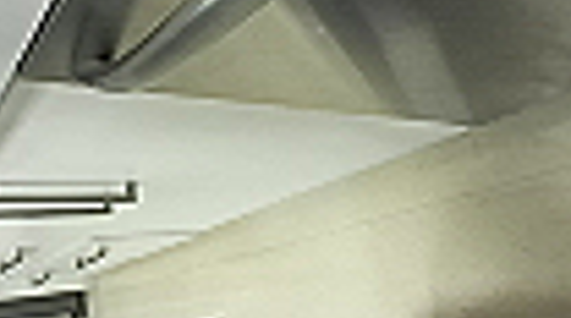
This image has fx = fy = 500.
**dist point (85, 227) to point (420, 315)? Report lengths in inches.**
About 30.3 in, straight-line.

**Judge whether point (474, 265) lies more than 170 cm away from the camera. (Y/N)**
N

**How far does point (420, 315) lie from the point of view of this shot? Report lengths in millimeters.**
1027 mm, roughly.

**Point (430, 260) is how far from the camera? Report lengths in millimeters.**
About 1008 mm from the camera.

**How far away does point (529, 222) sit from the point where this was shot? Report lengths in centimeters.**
Around 85.8 cm.

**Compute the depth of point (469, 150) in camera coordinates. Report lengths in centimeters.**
Roughly 94.9 cm from the viewpoint.

